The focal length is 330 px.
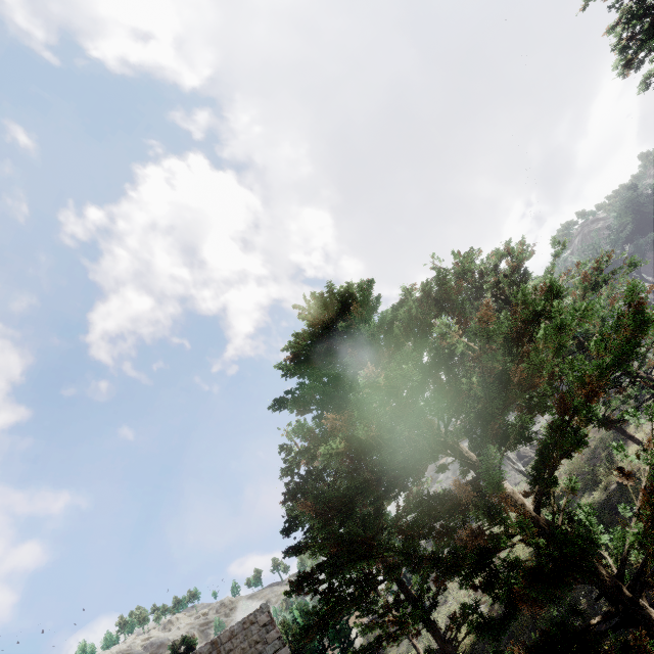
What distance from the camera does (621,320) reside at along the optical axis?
372cm

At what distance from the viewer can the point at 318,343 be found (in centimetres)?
579

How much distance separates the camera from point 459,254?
15.7 m

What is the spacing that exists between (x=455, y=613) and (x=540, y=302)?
9.68 m

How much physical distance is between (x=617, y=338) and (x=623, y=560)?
2.73m

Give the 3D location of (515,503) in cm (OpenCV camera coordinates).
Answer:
(267, 250, 464)

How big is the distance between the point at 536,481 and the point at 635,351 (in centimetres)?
198

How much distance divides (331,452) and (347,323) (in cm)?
235

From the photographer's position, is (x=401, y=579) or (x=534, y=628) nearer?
(x=401, y=579)

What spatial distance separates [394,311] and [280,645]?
1982cm

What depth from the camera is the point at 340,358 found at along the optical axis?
6441 millimetres

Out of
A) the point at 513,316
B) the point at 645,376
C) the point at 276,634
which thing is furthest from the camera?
the point at 276,634

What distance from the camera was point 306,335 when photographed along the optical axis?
654cm

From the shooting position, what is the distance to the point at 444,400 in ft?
17.5

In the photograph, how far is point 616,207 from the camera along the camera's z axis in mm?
49500

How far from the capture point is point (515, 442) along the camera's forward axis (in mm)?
5836

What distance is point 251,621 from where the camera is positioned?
1706 centimetres

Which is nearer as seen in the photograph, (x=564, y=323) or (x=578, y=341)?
(x=564, y=323)

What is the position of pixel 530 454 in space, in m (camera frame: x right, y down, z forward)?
(24.02, 14.99, 38.53)

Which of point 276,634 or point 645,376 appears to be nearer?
point 645,376

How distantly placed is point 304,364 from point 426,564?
386 cm

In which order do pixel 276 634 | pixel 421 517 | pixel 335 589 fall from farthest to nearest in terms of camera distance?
pixel 276 634, pixel 335 589, pixel 421 517

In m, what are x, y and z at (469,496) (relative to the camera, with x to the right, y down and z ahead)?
(1.35, 1.60, 3.09)
